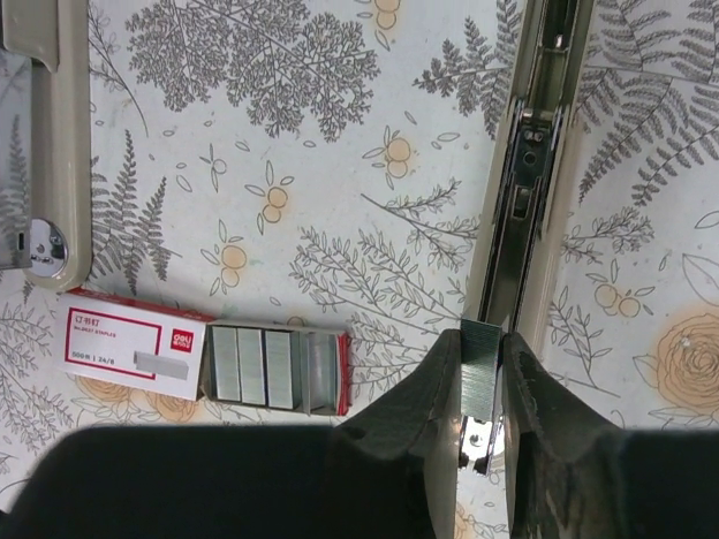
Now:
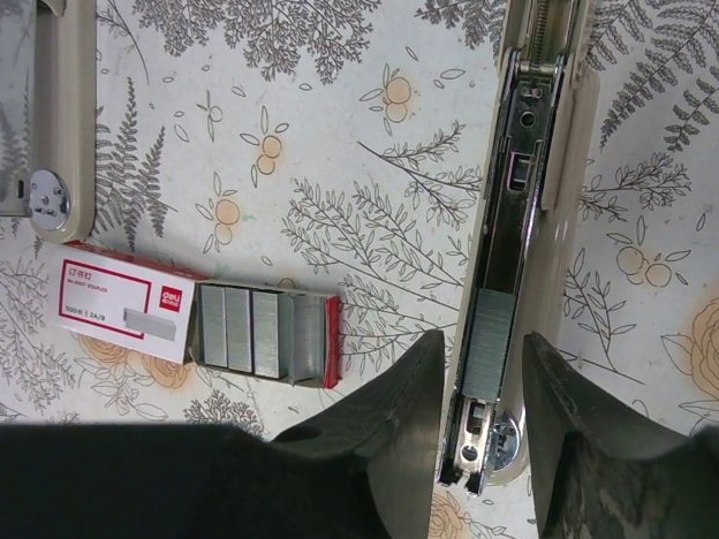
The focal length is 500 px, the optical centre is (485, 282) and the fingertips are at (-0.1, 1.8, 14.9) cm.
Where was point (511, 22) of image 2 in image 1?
[513, 78]
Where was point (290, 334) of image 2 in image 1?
[303, 368]
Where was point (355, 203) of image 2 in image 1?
[360, 249]
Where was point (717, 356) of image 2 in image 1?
[678, 371]
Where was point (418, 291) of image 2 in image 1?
[422, 326]
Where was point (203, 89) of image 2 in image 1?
[206, 143]
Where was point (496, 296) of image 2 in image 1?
[492, 328]
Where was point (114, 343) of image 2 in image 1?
[119, 384]
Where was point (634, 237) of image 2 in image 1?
[608, 277]
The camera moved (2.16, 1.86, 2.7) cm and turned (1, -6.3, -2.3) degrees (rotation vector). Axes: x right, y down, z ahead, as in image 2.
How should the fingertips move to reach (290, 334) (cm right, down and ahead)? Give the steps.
Match in image 1: (303, 368)
Lens distortion: small
Corrected for the turn = (303, 368) rotated by (-1, 6.3, 2.3) degrees = (359, 368)
Shift in x = 359 - 290 = 69 px
Pixels from centre = 359 - 485 = -126 px
Depth = (focal length * move right - pixels from centre * move ahead) / shift = (500 * 2.16 - (-126) * 2.7) / 69 = (1080 - (-340.2)) / 69 = 1420.2 / 69 = 20.6 cm
Right of the camera = (x - centre x) * depth / focal length = (290 - 485) * 20.6 / 500 = -8.0 cm
Down from the camera = (y - centre y) * depth / focal length = (334 - 282) * 20.6 / 500 = 2.1 cm
Offset = (right, down, depth) - fingertips = (-8.0, 2.1, 20.6) - (-0.1, 1.8, 14.9) = (-7.9, 0.3, 5.7) cm
Between the fingers? no
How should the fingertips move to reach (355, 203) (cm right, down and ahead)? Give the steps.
Match in image 1: (360, 249)
Lens distortion: small
Corrected for the turn = (360, 249) rotated by (-1, 6.3, 2.3) degrees = (418, 255)
Shift in x = 418 - 355 = 63 px
Pixels from centre = 418 - 485 = -67 px
Depth = (focal length * move right - pixels from centre * move ahead) / shift = (500 * 2.16 - (-67) * 2.7) / 63 = (1080 - (-180.9)) / 63 = 1260.9 / 63 = 20.0 cm
Right of the camera = (x - centre x) * depth / focal length = (355 - 485) * 20.0 / 500 = -5.2 cm
Down from the camera = (y - centre y) * depth / focal length = (203 - 282) * 20.0 / 500 = -3.2 cm
Offset = (right, down, depth) - fingertips = (-5.2, -3.2, 20.0) - (-0.1, 1.8, 14.9) = (-5.1, -5.0, 5.1) cm
Between the fingers? no
